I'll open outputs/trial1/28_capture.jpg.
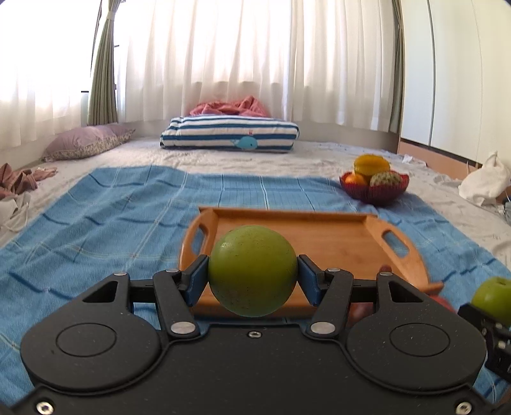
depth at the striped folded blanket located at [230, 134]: 45.6 inches
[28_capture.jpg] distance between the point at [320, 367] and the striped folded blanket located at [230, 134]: 46.5 inches
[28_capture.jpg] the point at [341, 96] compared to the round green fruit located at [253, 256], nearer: the round green fruit located at [253, 256]
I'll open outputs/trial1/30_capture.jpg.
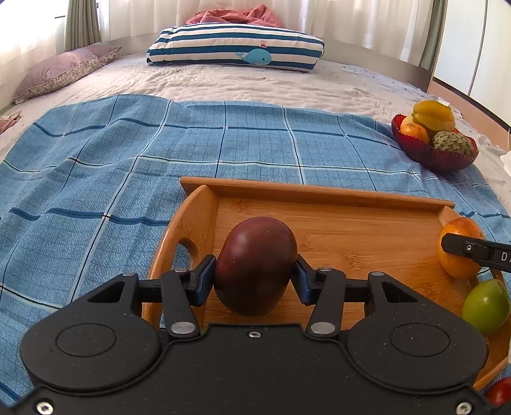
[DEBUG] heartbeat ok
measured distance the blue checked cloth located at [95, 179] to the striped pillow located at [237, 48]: 30.5 inches
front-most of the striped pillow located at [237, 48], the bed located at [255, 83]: the bed
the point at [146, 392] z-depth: 1.4 inches
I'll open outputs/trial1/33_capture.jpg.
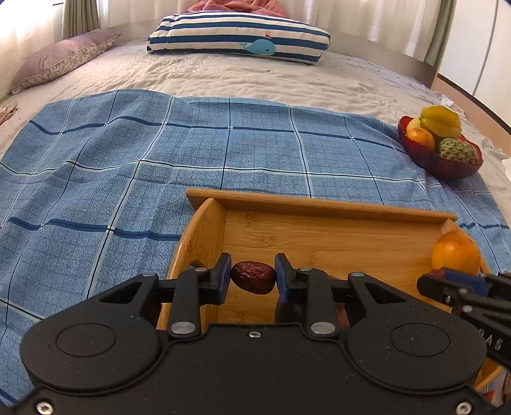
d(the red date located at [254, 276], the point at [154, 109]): 14.1 inches
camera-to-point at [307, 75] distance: 27.2 inches
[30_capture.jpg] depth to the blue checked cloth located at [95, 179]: 9.8 inches
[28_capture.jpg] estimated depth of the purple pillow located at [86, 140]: 41.7 inches
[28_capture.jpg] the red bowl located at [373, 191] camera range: 23.2 inches
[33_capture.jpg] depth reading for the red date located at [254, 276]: 5.1 inches
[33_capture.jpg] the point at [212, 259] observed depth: 7.9 inches
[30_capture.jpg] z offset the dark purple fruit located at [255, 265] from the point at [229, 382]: 2.9 inches
